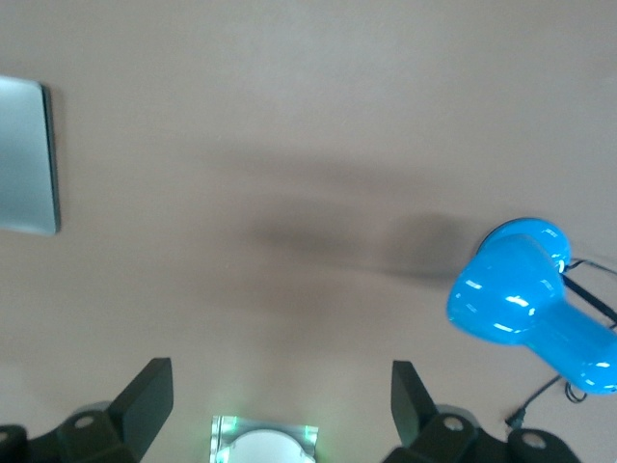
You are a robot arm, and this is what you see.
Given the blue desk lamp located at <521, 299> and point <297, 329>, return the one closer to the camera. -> blue desk lamp located at <521, 299>
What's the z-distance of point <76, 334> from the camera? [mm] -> 621
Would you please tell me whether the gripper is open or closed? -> The gripper is open, with its two dark fingers spread apart.
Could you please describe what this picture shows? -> A glossy blue desk lamp with a dark cord is on the right and part of a flat silver object that looks like a laptop is on the left, with dark gripper fingers along the bottom edge.
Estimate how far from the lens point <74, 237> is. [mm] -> 561
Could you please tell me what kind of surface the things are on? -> A plain, light beige-grey surface
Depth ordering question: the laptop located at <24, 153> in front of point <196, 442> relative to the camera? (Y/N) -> Y
